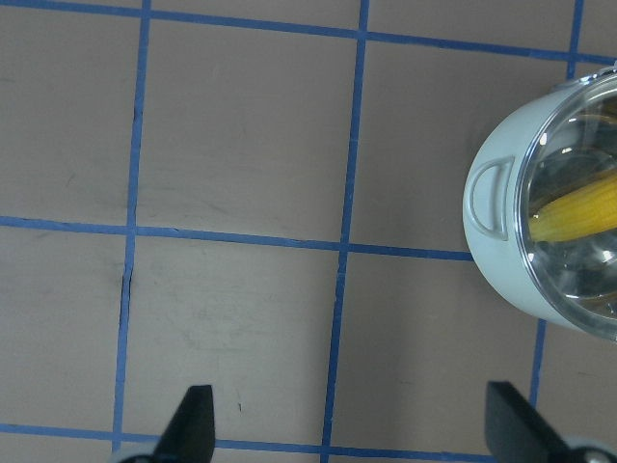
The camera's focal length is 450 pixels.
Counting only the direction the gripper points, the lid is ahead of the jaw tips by 319 mm.
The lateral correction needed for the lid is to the right.
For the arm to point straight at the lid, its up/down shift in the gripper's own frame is 77 mm up.
